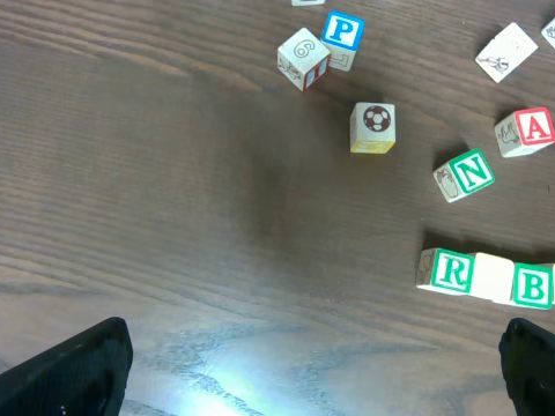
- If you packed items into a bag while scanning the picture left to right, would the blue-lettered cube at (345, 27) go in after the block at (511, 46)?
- no
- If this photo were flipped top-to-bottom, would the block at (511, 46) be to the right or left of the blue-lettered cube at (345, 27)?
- right
